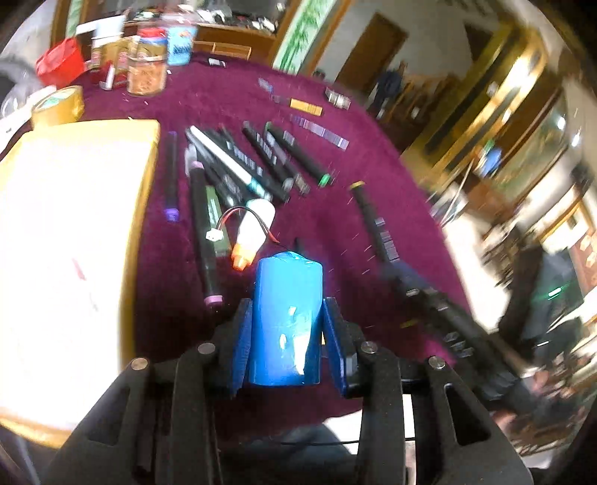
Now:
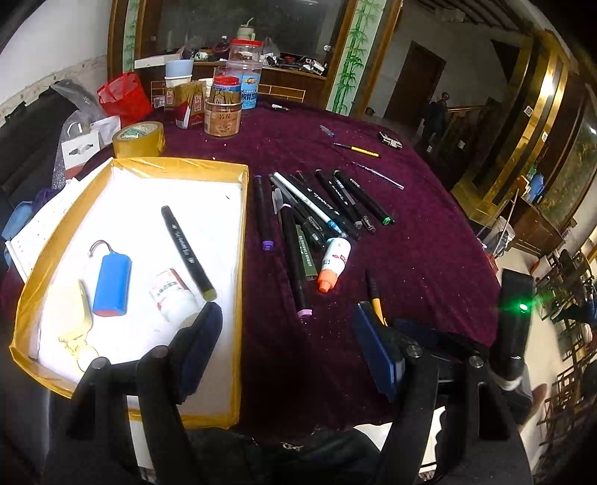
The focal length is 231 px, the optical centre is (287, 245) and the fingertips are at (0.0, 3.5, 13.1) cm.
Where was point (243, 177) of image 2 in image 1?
[154, 136]
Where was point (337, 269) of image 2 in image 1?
[255, 241]
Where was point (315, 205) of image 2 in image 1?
[236, 163]
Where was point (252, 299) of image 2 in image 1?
[152, 284]
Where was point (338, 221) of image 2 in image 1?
[262, 182]
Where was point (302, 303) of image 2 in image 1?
[208, 287]
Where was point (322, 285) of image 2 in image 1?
[236, 262]
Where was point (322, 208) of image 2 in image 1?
[243, 167]
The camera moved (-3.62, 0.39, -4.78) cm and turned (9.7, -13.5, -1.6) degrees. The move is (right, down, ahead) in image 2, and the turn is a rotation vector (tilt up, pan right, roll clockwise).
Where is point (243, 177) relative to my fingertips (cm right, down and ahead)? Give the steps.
Match in image 1: (154, 136)
Lens distortion: too large to triangulate
Depth ≈ 31.3 cm
Right of the camera ≈ -6.2 cm
Down from the camera ≈ -9.6 cm
From the fingertips = (right, down, depth) - fingertips = (-6.2, -9.6, 31.3) - (0.0, 3.5, 13.1) = (-6.2, -13.1, 18.2) cm
Is that point where the fingertips would close? no
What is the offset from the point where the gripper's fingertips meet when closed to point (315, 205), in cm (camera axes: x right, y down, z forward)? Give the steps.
Match in image 1: (236, 163)
Lens distortion: too large to triangulate
Depth ≈ 31.5 cm
Right of the camera ≈ 3.9 cm
Down from the camera ≈ -5.6 cm
From the fingertips = (right, down, depth) - fingertips = (3.9, -5.6, 31.5) - (0.0, 3.5, 13.1) = (3.9, -9.1, 18.4) cm
Is that point where the fingertips would close? no
